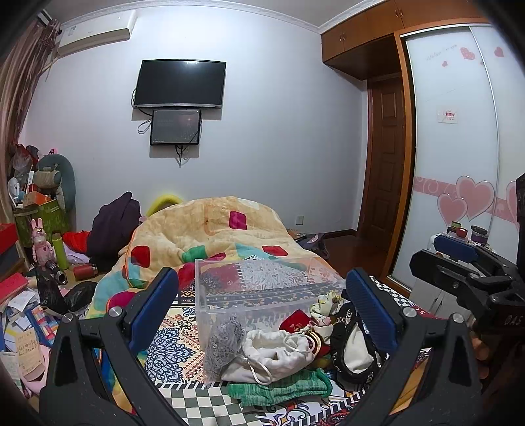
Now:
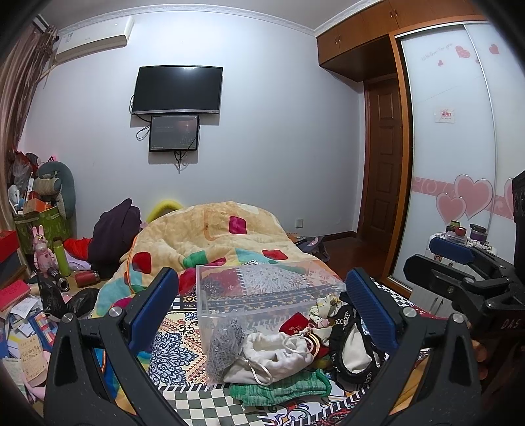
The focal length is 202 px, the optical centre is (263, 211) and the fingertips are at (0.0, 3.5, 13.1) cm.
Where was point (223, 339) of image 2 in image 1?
[221, 336]
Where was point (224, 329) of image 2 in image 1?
[223, 326]
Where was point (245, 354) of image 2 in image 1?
[244, 352]
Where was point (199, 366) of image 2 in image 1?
[196, 363]
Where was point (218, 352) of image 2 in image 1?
[216, 350]
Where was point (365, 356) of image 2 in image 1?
[366, 356]
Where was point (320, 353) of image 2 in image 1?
[321, 352]
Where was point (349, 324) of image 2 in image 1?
[351, 322]
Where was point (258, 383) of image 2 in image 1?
[257, 382]
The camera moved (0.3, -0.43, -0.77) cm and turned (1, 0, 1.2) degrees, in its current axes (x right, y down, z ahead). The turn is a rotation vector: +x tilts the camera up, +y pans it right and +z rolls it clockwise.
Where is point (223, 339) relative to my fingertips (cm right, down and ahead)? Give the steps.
In image 1: (221, 336)
Lens distortion: too large to triangulate
Depth by eye ~ 18.8 cm
Right of the camera ~ -4.5 cm
Down from the camera ~ 14.1 cm
Offset = (right, down, depth) - fingertips = (-4.5, 14.1, 18.8) - (0.0, 3.5, 13.1) = (-4.5, 10.6, 5.7) cm
Would closing now pinch that exact spot? no
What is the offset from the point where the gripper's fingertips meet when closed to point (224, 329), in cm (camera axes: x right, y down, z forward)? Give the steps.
In image 1: (223, 326)
Lens distortion: too large to triangulate
Depth by eye ~ 19.6 cm
Right of the camera ~ -4.3 cm
Down from the camera ~ 13.2 cm
Offset = (right, down, depth) - fingertips = (-4.3, 13.2, 19.6) - (0.0, 3.5, 13.1) = (-4.3, 9.7, 6.5) cm
Would closing now pinch that exact spot? no
